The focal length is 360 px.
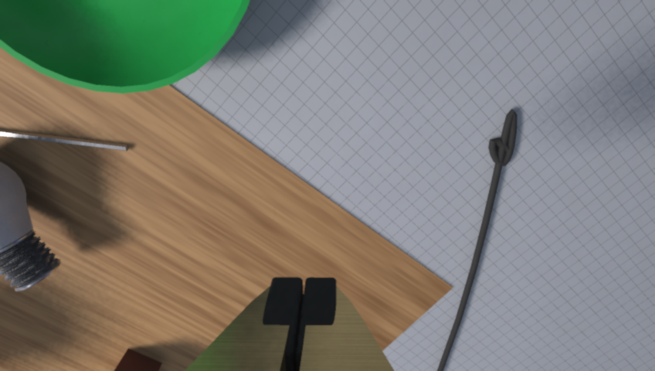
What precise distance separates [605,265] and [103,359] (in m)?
0.366

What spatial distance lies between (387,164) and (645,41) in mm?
150

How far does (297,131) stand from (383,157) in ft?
0.173

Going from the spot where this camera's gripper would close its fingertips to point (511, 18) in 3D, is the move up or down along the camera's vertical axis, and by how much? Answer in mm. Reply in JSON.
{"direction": "up", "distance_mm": 122}

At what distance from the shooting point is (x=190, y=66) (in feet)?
0.537

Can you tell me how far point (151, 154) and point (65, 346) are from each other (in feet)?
0.560

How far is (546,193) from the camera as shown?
0.739ft

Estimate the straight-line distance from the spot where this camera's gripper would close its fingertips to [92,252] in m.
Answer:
0.186

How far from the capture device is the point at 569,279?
0.251 metres

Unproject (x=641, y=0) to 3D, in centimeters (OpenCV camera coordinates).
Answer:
(16.0, -9.4, 18.4)

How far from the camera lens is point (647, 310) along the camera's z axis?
0.263m

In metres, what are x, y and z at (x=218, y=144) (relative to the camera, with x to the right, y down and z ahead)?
(-0.062, -0.023, 0.208)

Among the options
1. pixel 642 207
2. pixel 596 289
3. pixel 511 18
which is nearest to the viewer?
pixel 511 18

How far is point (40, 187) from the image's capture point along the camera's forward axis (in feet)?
0.707

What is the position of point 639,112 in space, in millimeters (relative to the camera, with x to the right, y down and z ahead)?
(179, -42, 207)

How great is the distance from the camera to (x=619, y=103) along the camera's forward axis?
0.671 ft

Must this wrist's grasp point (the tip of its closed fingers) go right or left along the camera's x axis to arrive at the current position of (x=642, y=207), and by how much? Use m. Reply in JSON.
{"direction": "right", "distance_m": 0.208}

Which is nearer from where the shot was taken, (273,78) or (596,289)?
(273,78)

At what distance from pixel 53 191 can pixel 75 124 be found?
0.047 metres

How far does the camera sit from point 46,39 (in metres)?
0.168

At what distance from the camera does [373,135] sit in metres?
0.209

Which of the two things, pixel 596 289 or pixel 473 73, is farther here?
pixel 596 289

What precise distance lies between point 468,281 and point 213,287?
0.174 meters

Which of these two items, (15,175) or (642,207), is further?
(642,207)

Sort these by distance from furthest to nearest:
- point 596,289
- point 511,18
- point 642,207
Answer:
point 596,289, point 642,207, point 511,18

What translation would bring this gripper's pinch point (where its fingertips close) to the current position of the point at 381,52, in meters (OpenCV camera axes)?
(0.036, -0.106, 0.075)

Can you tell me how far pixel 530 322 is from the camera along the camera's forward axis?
0.265m
